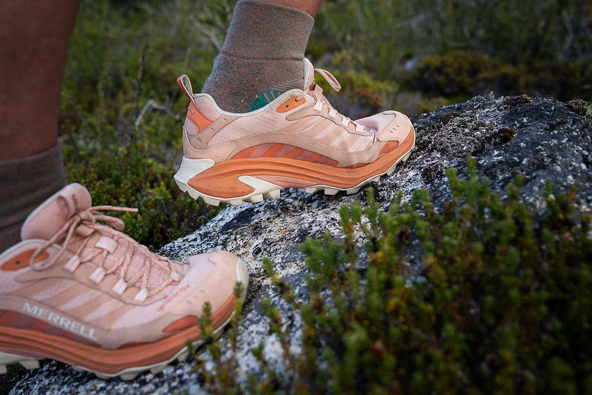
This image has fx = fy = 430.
Estimate the camera's range to point column 227, row 183. Tell me briefly.
The camera is 49.2 cm from point column 227, row 183.
Estimate the camera's range to the shoe outsole at column 264, row 185. Tell me briefly.
The camera is 49.9 cm from the shoe outsole at column 264, row 185.
Estimate the camera's range to the orange midsole at column 289, row 169. Tell me briefly.
The camera is 50.3 cm from the orange midsole at column 289, row 169.
Estimate the camera's range to the low-cut hiking shoe at column 286, row 145. Tell me briefly.
The camera is 49.7 cm from the low-cut hiking shoe at column 286, row 145.
Estimate the camera's range to point column 557, row 146. Tell me briefly.
The camera is 42.8 cm from point column 557, row 146.
Estimate the camera's range to point column 573, row 256. Tell me briefly.
The camera is 32.7 cm from point column 573, row 256.
Please tell me the depth of point column 198, row 177 as seen from the camera. Tell me briefly.
48.6 cm from the camera.
Work out how far point column 557, row 146 is from the shoe outsole at column 264, row 185. Tell me briefly.
Close to 30.4 cm.
